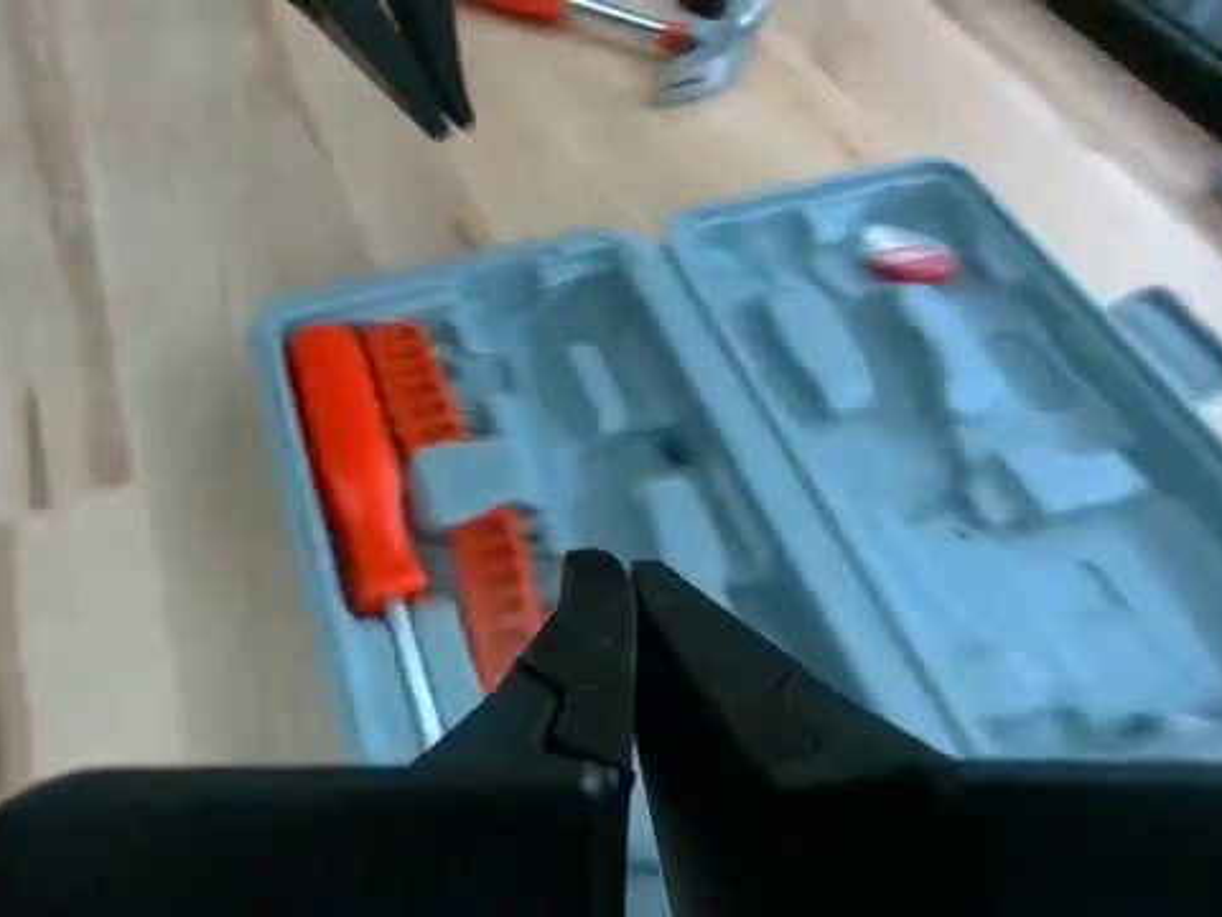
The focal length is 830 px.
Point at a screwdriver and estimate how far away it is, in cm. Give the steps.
Location: (350, 447)
Endpoints: (337, 544), (406, 526)
Size in pixels = √((406 - 337)² + (544 - 526)²) = 71 px
Physical size ≈ 1.8 cm
Depth = focal length × physical size / size in pixels = 830 × 1.8 / 71 = 21.0 cm
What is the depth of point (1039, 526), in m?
0.24
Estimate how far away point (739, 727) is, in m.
0.06
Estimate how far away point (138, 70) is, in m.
0.34
